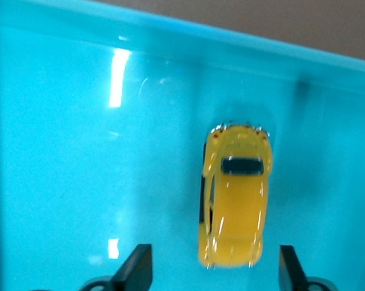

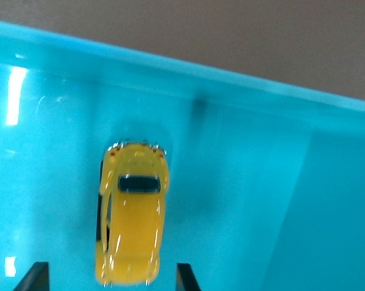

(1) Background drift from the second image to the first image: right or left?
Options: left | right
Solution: right
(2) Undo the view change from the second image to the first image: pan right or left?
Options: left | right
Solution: right
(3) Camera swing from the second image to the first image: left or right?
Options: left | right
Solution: left
